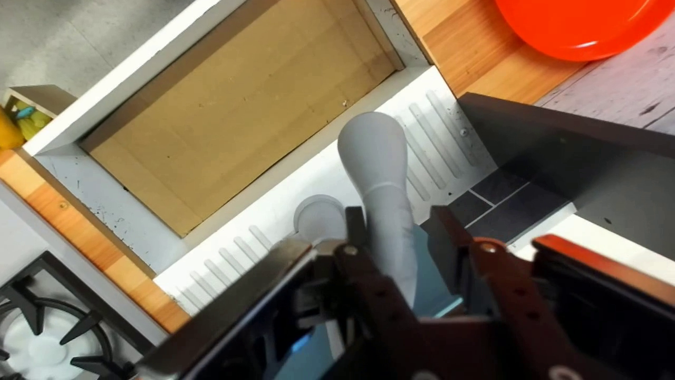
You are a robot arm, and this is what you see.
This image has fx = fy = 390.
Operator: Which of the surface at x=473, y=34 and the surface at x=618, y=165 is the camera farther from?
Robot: surface at x=473, y=34
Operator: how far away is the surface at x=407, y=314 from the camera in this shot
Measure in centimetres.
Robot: 9.1
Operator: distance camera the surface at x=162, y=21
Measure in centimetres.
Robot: 84.5
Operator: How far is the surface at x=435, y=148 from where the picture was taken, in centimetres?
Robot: 35.2
